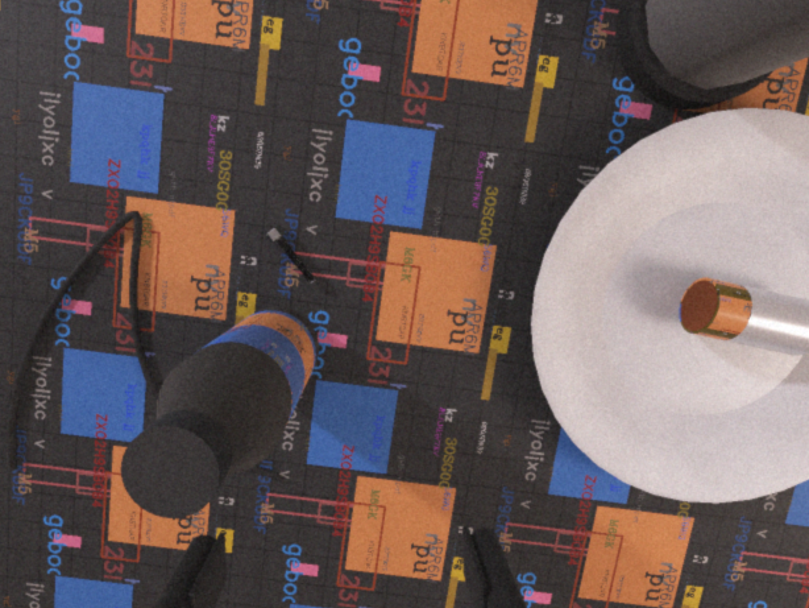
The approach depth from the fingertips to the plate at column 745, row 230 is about 6.1 in.
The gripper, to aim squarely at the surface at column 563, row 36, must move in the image up.
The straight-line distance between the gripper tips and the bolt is 7.1 in.
